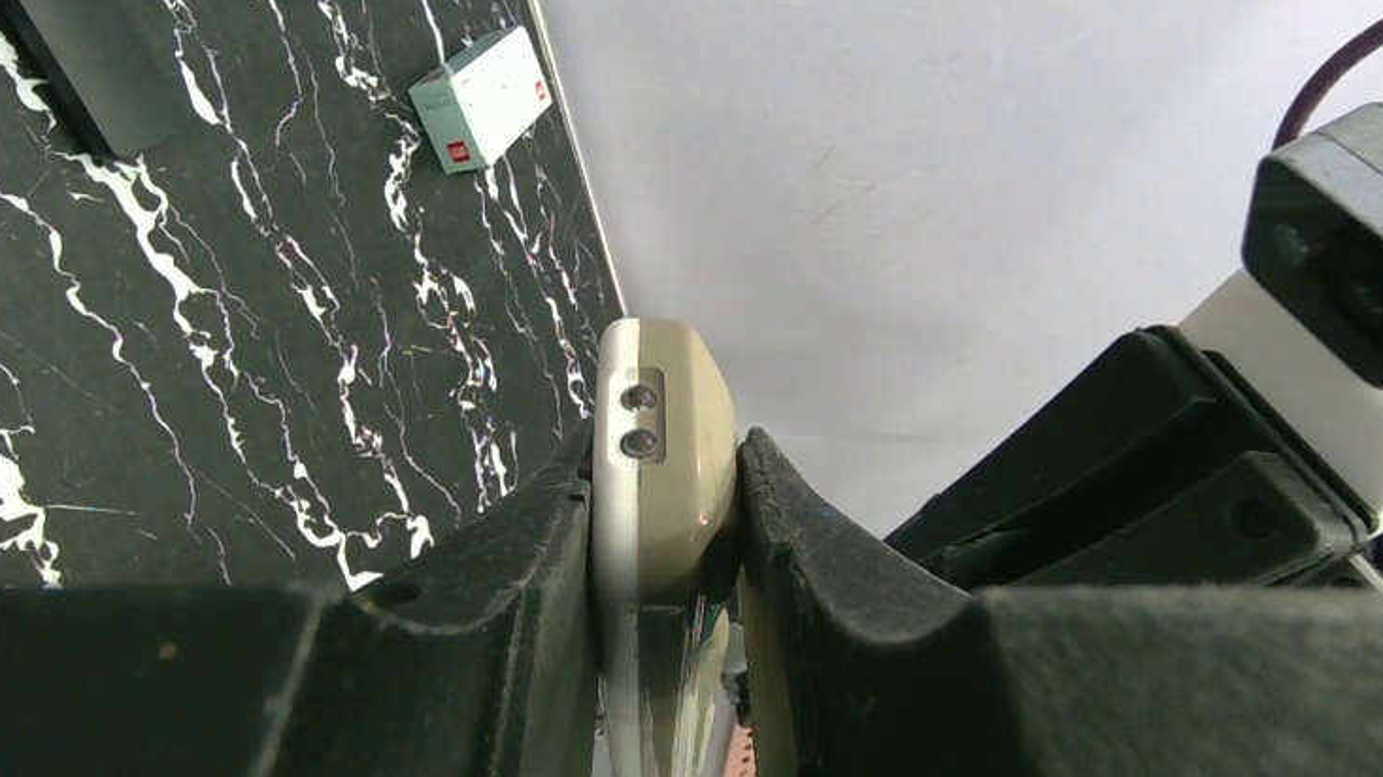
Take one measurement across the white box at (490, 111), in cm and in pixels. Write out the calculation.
True span ~ 6.3 cm
Edges: (461, 51), (508, 148)
Span in the image = sqrt((508 - 461)**2 + (148 - 51)**2) = 108 px
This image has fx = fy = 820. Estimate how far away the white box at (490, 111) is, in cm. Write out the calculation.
Depth = focal length * true span / span in the image = 820 * 6.3 / 108 = 47.8 cm
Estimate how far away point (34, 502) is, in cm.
26.3
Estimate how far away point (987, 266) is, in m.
0.70
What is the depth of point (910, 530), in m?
0.19
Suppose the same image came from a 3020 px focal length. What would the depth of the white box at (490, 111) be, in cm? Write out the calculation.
Depth = focal length * true span / span in the image = 3020 * 6.3 / 108 = 176.2 cm
